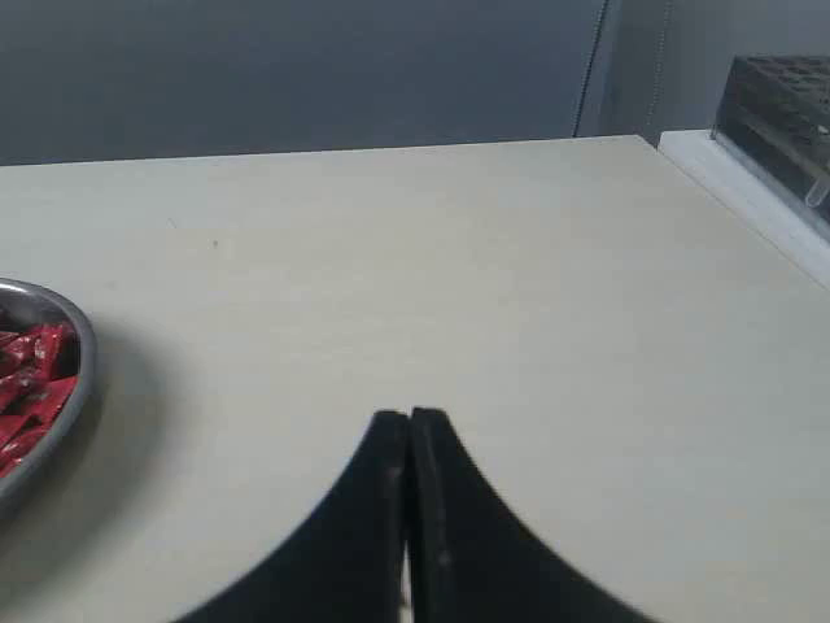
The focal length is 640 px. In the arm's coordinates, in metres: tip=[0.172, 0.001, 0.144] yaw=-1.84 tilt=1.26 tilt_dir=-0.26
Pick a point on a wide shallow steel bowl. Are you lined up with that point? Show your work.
Wide shallow steel bowl: pixel (27, 304)
Where the gripper would land if it went straight down: below the image
Offset right in the image: about -0.236 m
Offset up in the image: about 0.233 m
Image right, in the arm's axes = (cos(yaw), sin(yaw)) = (cos(-1.84), sin(-1.84)) = (-0.266, -0.964)
Image up, in the arm's axes = (-sin(yaw), cos(yaw)) = (0.964, -0.266)
Move = offset right * image right + offset up * image up = -0.236 * (-0.266, -0.964) + 0.233 * (0.964, -0.266) = (0.287, 0.166) m
Goal = tip + move = (0.172, 0.001) + (0.287, 0.166) = (0.459, 0.167) m
Distance to move = sqrt(0.287^2 + 0.166^2) = 0.332 m
Lined up (within 0.02 m)? 0.332 >= 0.02, so no
